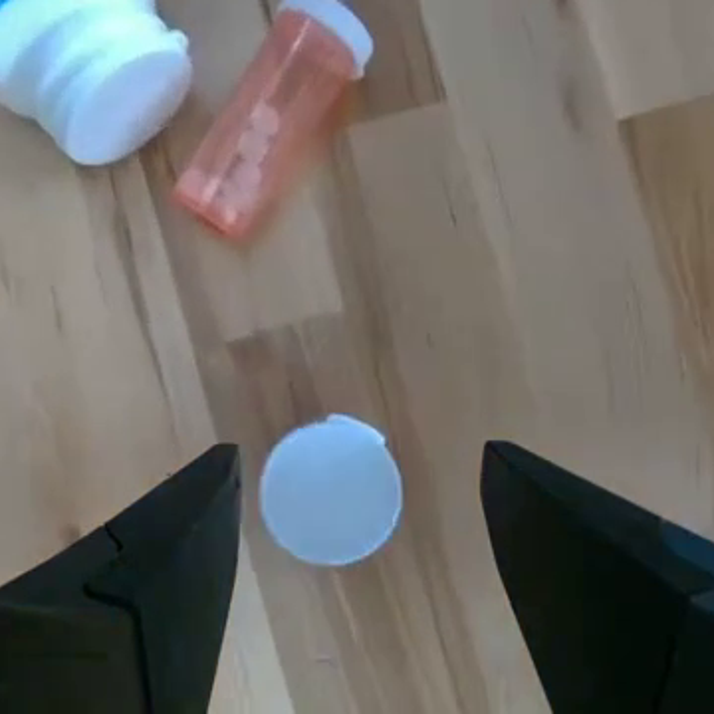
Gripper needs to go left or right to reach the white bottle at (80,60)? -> Left.
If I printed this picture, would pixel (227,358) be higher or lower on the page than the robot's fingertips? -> Higher.
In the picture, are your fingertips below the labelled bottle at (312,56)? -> Yes.
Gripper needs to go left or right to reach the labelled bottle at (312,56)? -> Left.
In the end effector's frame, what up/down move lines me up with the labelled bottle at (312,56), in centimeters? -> 7.0 cm up.
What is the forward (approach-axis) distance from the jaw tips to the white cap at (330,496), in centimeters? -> Roughly 0.6 cm.
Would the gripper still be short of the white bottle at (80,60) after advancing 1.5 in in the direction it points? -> Yes.
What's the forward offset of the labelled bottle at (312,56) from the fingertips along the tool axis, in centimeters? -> Roughly 8.5 cm.
